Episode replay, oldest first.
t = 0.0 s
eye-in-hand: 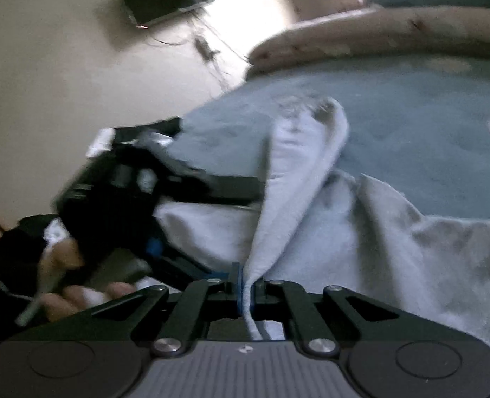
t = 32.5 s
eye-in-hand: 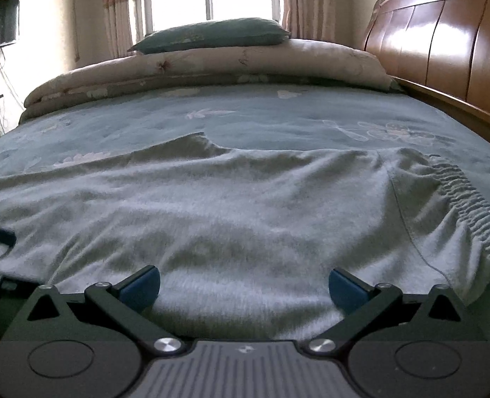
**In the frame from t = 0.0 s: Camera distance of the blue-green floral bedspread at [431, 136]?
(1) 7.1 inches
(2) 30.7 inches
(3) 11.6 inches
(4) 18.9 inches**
(3)

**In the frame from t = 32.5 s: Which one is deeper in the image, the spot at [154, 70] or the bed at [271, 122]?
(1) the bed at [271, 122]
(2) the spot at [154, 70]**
(2)

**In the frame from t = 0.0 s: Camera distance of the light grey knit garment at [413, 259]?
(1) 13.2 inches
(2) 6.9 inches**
(2)

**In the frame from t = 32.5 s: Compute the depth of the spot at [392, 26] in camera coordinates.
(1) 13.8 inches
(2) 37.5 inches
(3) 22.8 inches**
(2)

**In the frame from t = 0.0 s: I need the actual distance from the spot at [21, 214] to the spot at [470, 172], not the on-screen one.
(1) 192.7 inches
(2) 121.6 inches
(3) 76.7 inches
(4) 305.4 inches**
(3)

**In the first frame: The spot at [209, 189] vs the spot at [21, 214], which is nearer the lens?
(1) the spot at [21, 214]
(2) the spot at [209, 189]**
(2)

